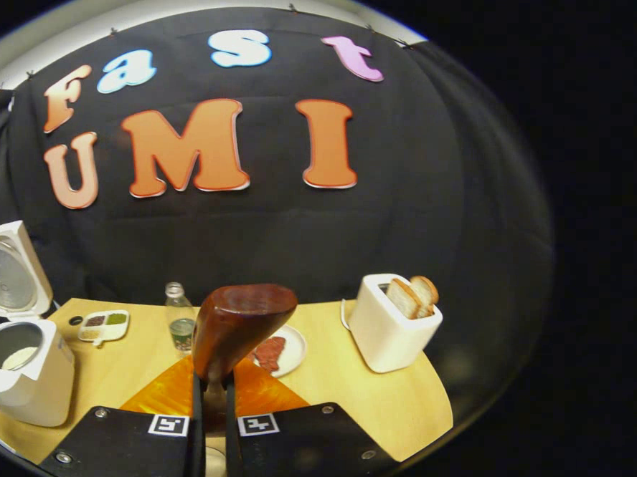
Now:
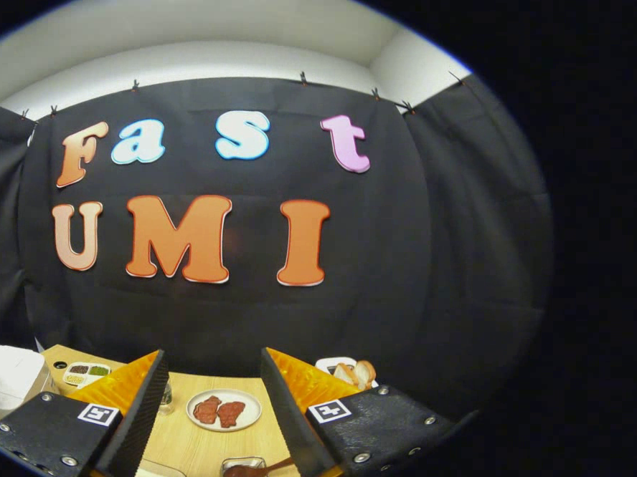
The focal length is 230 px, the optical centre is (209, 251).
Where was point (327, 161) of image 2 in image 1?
[337, 69]
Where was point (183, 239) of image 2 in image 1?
[190, 146]
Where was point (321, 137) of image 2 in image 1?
[325, 50]
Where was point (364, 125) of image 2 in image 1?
[367, 47]
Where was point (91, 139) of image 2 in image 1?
[74, 82]
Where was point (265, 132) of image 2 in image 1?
[264, 44]
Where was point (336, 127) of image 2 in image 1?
[339, 44]
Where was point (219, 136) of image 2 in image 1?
[214, 50]
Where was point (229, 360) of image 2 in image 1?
hidden
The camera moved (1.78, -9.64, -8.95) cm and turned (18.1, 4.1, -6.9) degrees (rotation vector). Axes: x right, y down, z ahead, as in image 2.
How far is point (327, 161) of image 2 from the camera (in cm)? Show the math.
In image 1: (337, 69)
Lens distortion: too large to triangulate
Estimated depth ≈ 74.2 cm
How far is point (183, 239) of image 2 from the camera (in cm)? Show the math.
In image 1: (190, 146)
Lens distortion: too large to triangulate
Estimated depth ≈ 78.0 cm
